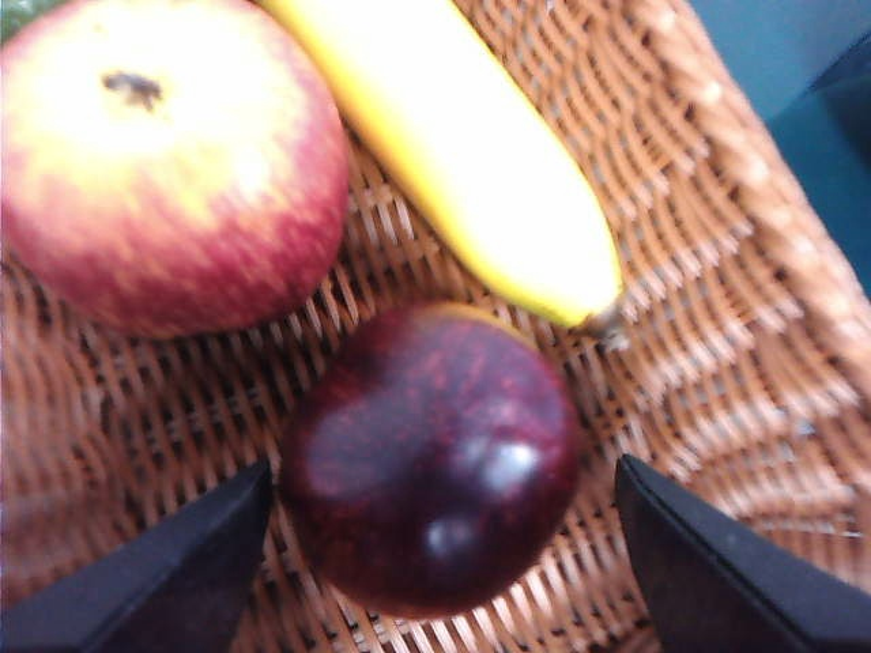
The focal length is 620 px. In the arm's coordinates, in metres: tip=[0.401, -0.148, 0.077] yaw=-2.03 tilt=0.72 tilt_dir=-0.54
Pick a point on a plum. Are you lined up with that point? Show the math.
Plum: at (433, 456)
Where the gripper would land, going straight down: (450, 475)
Gap right in the image ≈ -0.004 m
Gap up in the image ≈ 0.000 m
Image right, in the arm's axes = (cos(yaw), sin(yaw)) = (cos(-2.03), sin(-2.03)) = (-0.443, -0.896)
Image up, in the arm's axes = (-sin(yaw), cos(yaw)) = (0.896, -0.443)
Move = gap right * image right + gap up * image up = -0.004 * (-0.443, -0.896) + 0.000 * (0.896, -0.443) = (0.002, 0.004) m
New position = tip + move = (0.401, -0.148) + (0.002, 0.004) = (0.403, -0.144) m
Length of the move = sqrt(0.002^2 + 0.004^2) = 0.004 m
Lined up (within 0.02 m)? 0.004 < 0.02, so yes
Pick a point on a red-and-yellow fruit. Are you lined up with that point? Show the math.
Red-and-yellow fruit: at (165, 151)
Where the gripper would land, going straight down: (450, 475)
Gap right in the image ≈ -0.050 m
Gap up in the image ≈ 0.051 m
Image right, in the arm's axes = (cos(yaw), sin(yaw)) = (cos(-2.03), sin(-2.03)) = (-0.443, -0.896)
Image up, in the arm's axes = (-sin(yaw), cos(yaw)) = (0.896, -0.443)
Move = gap right * image right + gap up * image up = -0.050 * (-0.443, -0.896) + 0.051 * (0.896, -0.443) = (0.068, 0.022) m
New position = tip + move = (0.401, -0.148) + (0.068, 0.022) = (0.469, -0.126) m
Length of the move = sqrt(0.068^2 + 0.022^2) = 0.071 m
Lined up (within 0.02 m)? 0.071 >= 0.02, so no
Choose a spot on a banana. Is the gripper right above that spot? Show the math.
Banana: at (463, 151)
Where the gripper would land, going straight down: (450, 475)
Gap right in the image ≈ 0.004 m
Gap up in the image ≈ 0.073 m
Image right, in the arm's axes = (cos(yaw), sin(yaw)) = (cos(-2.03), sin(-2.03)) = (-0.443, -0.896)
Image up, in the arm's axes = (-sin(yaw), cos(yaw)) = (0.896, -0.443)
Move = gap right * image right + gap up * image up = 0.004 * (-0.443, -0.896) + 0.073 * (0.896, -0.443) = (0.064, -0.036) m
New position = tip + move = (0.401, -0.148) + (0.064, -0.036) = (0.465, -0.184) m
Length of the move = sqrt(0.064^2 + (-0.036)^2) = 0.073 m
Lined up (within 0.02 m)? 0.073 >= 0.02, so no
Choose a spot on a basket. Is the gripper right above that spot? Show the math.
Basket: at (735, 272)
Where the gripper would land, going straight down: (450, 475)
Gap right in the image ≈ 0.065 m
Gap up in the image ≈ 0.044 m
Image right, in the arm's axes = (cos(yaw), sin(yaw)) = (cos(-2.03), sin(-2.03)) = (-0.443, -0.896)
Image up, in the arm's axes = (-sin(yaw), cos(yaw)) = (0.896, -0.443)
Move = gap right * image right + gap up * image up = 0.065 * (-0.443, -0.896) + 0.044 * (0.896, -0.443) = (0.011, -0.078) m
New position = tip + move = (0.401, -0.148) + (0.011, -0.078) = (0.412, -0.226) m
Length of the move = sqrt(0.011^2 + (-0.078)^2) = 0.079 m
Lined up (within 0.02 m)? 0.079 >= 0.02, so no
